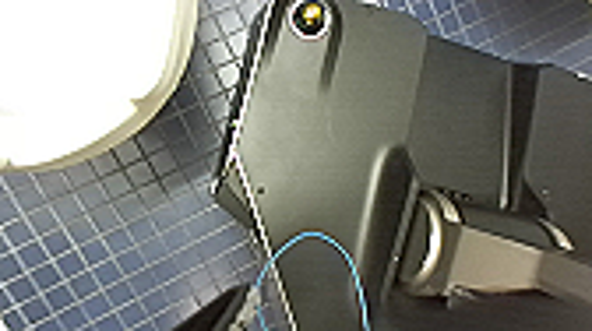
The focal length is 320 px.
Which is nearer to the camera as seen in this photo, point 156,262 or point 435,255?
point 435,255

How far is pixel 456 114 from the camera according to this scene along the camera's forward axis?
48.2 centimetres

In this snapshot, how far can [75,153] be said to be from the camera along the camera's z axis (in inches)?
10.07

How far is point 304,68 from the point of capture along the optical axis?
40.3cm

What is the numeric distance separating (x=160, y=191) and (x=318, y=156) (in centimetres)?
41.4

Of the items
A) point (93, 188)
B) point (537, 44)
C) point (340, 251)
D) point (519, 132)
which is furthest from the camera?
point (537, 44)

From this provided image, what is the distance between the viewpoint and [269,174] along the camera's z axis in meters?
0.389

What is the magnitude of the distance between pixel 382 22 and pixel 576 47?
2.317 ft

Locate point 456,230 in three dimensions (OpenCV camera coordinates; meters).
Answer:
(0.167, 0.058, 0.319)

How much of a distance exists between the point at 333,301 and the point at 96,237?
20.52 inches

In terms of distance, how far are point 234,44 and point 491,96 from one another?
19.65 inches

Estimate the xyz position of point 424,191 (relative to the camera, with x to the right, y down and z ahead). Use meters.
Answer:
(0.161, 0.022, 0.383)

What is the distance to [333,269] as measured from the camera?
396 millimetres

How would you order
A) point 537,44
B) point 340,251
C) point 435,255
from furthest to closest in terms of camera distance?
point 537,44
point 340,251
point 435,255

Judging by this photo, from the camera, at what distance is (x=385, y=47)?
429 millimetres

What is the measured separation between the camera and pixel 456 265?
12.20 inches

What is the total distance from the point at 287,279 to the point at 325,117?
20.9 centimetres

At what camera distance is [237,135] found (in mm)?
380

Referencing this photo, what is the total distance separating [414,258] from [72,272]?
2.179 ft

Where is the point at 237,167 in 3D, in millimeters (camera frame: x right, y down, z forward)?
(-66, -8, 386)

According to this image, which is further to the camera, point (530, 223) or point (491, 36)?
point (491, 36)

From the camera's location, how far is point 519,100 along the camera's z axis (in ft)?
1.609

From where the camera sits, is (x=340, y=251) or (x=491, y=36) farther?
(x=491, y=36)
